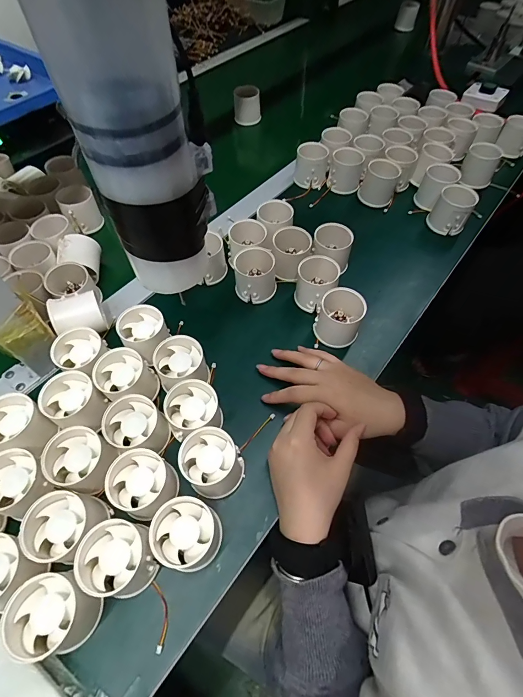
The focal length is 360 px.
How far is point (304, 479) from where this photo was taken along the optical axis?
1.009ft

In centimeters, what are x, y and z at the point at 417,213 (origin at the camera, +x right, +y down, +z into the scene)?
(24.6, -21.5, 55.8)

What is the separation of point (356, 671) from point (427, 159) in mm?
639

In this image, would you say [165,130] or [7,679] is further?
[7,679]

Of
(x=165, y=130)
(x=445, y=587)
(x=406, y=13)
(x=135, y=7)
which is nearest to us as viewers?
(x=135, y=7)

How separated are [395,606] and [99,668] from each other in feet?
0.771

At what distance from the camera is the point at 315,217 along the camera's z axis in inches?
22.21

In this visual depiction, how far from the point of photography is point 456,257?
523 millimetres

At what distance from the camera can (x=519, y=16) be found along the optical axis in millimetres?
802

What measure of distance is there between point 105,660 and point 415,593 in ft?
0.813

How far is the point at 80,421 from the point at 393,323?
383 mm

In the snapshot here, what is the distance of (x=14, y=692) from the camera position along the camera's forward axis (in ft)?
0.881

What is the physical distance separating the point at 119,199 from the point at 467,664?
31.0 cm

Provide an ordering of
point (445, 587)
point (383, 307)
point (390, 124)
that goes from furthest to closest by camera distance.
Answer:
point (390, 124)
point (383, 307)
point (445, 587)

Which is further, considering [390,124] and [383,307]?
[390,124]

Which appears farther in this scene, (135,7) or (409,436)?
(409,436)

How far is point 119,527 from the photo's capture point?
0.990 feet

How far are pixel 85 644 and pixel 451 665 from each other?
27.3 cm

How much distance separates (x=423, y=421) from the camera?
14.25 inches

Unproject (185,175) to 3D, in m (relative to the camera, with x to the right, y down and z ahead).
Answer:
(-0.043, -0.097, 0.198)

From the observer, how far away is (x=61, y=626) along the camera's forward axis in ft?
0.876

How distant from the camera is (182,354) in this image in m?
0.383

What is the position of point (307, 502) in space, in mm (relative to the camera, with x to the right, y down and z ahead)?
(39, 130, 305)
